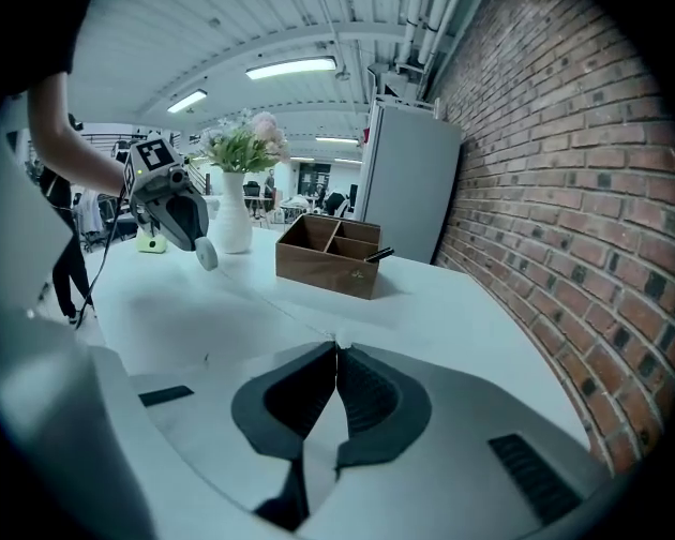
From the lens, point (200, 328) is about 17 cm away.
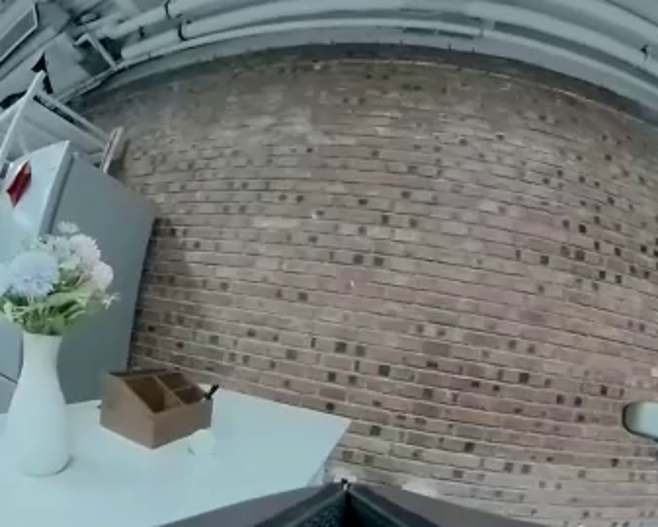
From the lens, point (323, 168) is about 132 cm away.
